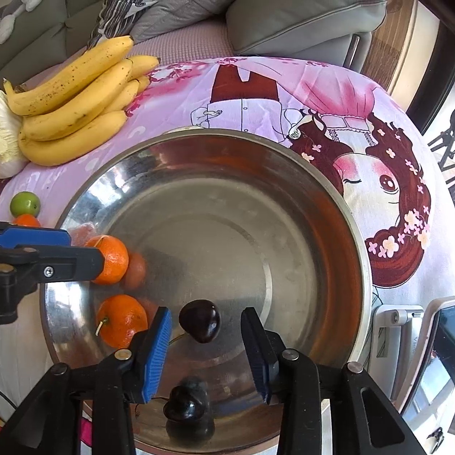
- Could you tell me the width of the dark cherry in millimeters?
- About 27 millimeters.
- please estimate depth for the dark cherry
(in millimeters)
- 130 millimeters from the camera.
